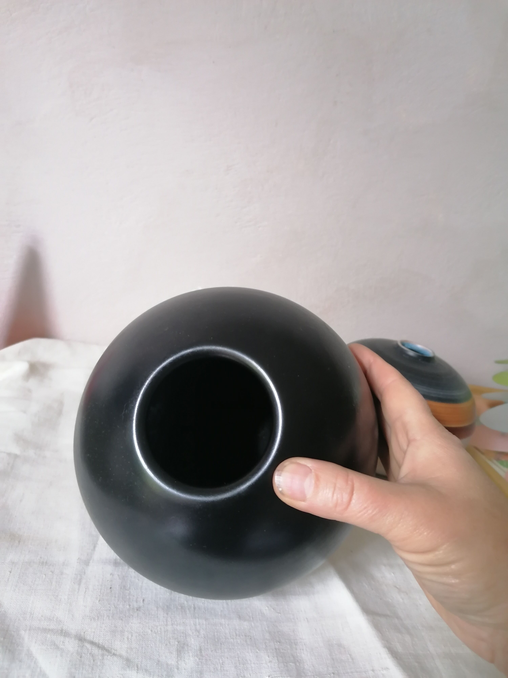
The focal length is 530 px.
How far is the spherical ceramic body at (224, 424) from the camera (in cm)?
27.6
